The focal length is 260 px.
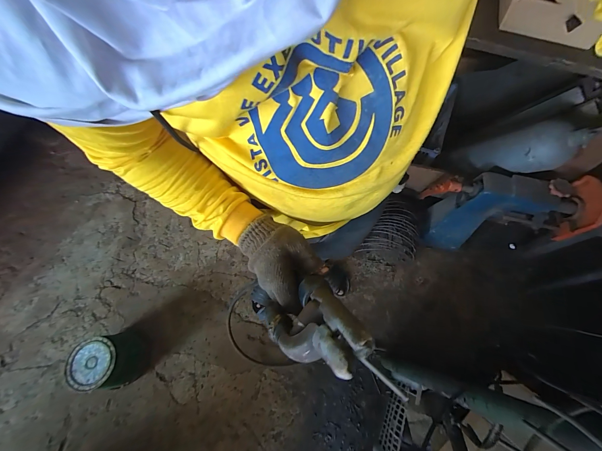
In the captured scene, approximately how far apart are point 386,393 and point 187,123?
44.45 inches

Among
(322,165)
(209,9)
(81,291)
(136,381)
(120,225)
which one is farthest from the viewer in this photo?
(120,225)

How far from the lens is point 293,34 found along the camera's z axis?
12.0 centimetres

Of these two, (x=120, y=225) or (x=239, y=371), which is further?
(x=120, y=225)

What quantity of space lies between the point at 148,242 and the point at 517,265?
164.0cm

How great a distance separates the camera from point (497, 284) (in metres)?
1.13

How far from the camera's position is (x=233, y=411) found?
3.202ft

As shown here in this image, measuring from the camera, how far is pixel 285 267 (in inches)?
12.61

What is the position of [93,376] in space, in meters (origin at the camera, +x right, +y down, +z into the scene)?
(-0.655, 0.478, 0.827)

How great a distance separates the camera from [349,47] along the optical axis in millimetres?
174

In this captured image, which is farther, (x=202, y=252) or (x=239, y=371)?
(x=202, y=252)

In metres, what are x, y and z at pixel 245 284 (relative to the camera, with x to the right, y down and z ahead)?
(-0.241, 0.255, 1.140)

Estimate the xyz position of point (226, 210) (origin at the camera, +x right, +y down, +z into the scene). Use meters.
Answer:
(-0.098, -0.019, 0.344)

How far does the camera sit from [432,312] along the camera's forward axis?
1100 millimetres

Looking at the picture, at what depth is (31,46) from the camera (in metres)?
0.15

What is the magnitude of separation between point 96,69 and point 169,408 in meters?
1.18

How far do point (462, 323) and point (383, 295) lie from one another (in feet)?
1.07

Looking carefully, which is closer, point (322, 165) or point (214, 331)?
point (322, 165)

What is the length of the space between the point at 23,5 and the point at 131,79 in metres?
0.05

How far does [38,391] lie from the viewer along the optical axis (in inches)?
36.97

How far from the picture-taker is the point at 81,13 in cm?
13.0

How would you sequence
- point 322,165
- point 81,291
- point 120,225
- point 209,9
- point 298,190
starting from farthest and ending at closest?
1. point 120,225
2. point 81,291
3. point 298,190
4. point 322,165
5. point 209,9

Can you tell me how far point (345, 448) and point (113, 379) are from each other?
2.719 feet
